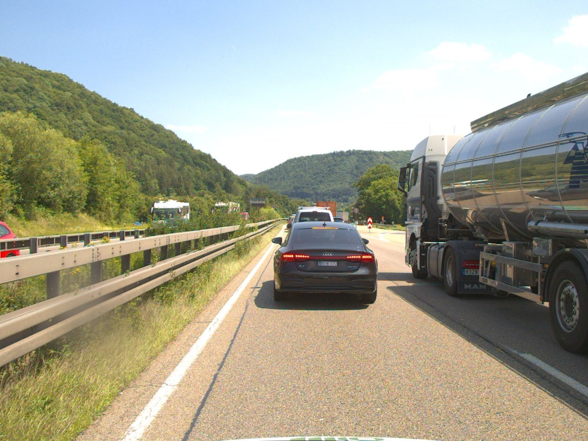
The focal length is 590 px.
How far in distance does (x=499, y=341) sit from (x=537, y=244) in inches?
107

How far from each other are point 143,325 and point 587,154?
5637 millimetres

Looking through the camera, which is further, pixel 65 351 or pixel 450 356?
pixel 450 356

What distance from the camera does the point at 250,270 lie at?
1714 centimetres

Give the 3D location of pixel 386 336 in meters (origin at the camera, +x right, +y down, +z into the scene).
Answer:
(1.22, 1.46, 7.81)

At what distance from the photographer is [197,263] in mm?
12739

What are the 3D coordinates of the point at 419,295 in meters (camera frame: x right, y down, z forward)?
(2.51, 1.43, 11.84)

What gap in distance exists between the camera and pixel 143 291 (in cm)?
819

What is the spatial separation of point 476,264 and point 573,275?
407 centimetres

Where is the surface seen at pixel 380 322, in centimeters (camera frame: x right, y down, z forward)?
(128, 143, 874)

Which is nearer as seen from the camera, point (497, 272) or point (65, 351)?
point (65, 351)

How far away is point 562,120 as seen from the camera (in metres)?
7.83

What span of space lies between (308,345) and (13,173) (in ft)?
173

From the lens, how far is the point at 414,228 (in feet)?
51.0

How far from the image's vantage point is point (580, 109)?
7.50 meters

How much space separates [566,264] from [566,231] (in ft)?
1.61

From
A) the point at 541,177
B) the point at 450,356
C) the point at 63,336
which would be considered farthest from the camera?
the point at 541,177

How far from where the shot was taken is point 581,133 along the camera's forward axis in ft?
23.3

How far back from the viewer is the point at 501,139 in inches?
395

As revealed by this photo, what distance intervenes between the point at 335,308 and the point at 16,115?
183 feet

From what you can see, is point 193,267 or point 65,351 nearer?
point 65,351

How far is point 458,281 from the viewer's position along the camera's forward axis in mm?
11571

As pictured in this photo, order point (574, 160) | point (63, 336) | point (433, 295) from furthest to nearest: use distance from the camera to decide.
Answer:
point (433, 295), point (574, 160), point (63, 336)
